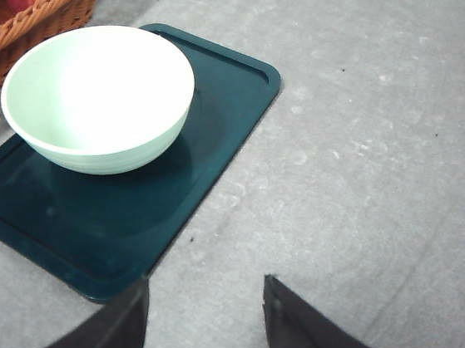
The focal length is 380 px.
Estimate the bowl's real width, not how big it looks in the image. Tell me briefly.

Something like 12.7 cm.

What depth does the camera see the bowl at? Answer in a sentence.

The depth is 32.2 cm.

